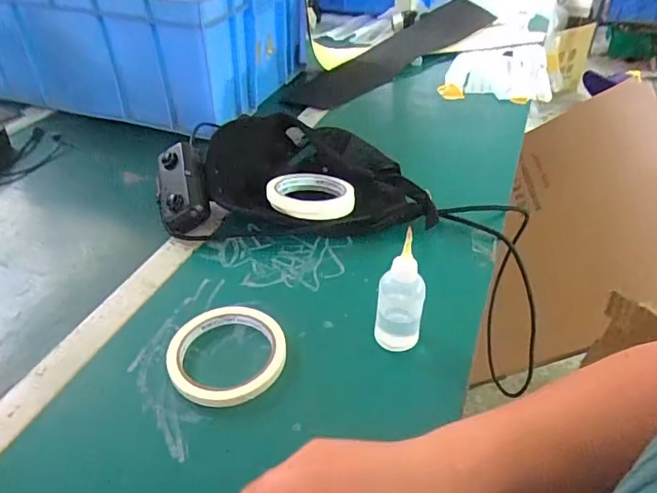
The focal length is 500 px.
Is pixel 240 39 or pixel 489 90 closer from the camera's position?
pixel 240 39

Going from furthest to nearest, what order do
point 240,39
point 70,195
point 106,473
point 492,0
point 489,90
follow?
point 492,0
point 489,90
point 240,39
point 70,195
point 106,473

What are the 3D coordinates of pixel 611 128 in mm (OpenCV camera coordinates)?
(749, -313, 1324)

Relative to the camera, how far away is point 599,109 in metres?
1.394

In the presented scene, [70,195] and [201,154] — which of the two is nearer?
[201,154]

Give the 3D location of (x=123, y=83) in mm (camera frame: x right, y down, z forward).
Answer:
(-304, -241, 741)

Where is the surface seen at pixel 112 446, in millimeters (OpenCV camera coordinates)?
(-156, 144, 357)

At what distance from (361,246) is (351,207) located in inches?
1.90

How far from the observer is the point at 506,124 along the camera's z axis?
857 millimetres

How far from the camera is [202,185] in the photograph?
556mm

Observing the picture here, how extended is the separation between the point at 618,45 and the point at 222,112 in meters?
2.429

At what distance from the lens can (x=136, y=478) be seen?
1.116ft

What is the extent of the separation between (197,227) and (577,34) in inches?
92.63

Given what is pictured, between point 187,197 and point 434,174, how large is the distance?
0.537 m

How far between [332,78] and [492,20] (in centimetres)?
41.4

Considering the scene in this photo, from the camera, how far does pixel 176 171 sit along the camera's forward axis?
547mm

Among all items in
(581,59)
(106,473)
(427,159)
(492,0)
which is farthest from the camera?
(581,59)

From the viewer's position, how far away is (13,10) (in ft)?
2.327

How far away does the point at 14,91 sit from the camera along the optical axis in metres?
0.820

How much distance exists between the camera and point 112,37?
0.693m

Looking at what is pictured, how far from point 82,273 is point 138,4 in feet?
1.184

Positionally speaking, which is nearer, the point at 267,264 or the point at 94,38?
the point at 267,264

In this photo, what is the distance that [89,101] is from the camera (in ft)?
2.567
